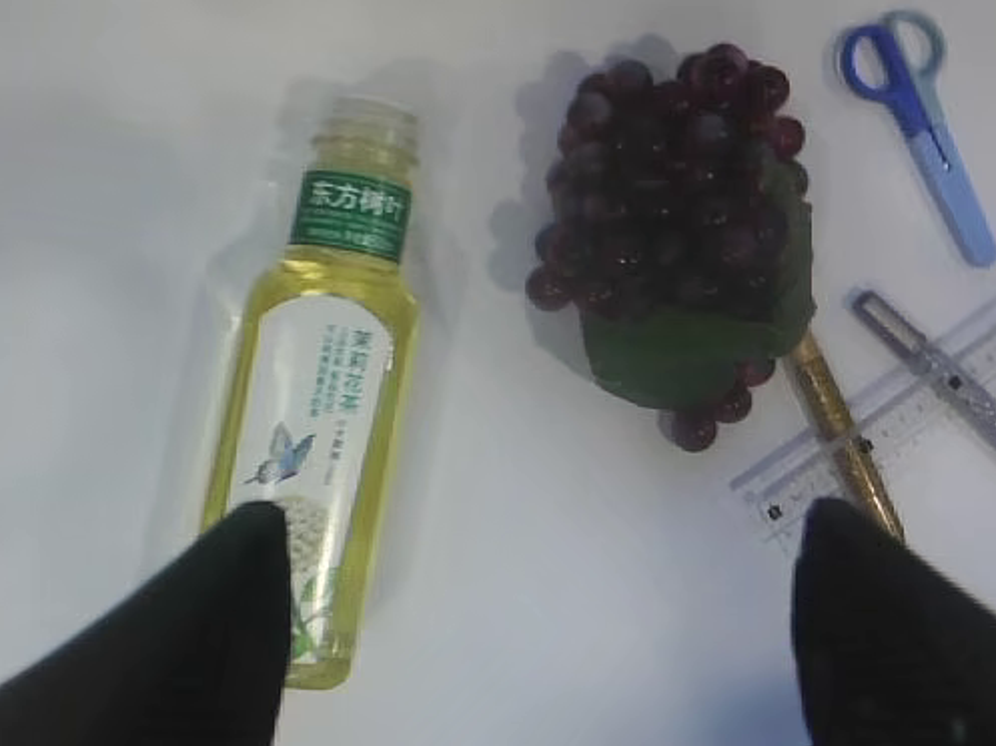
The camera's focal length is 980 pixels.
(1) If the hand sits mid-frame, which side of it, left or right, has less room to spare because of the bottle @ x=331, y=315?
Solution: left
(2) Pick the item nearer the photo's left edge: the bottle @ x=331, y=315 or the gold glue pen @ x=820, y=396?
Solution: the bottle
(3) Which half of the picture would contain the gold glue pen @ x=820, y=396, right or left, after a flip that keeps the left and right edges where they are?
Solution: right
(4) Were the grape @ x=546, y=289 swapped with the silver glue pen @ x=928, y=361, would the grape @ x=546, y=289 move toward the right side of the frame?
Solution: yes
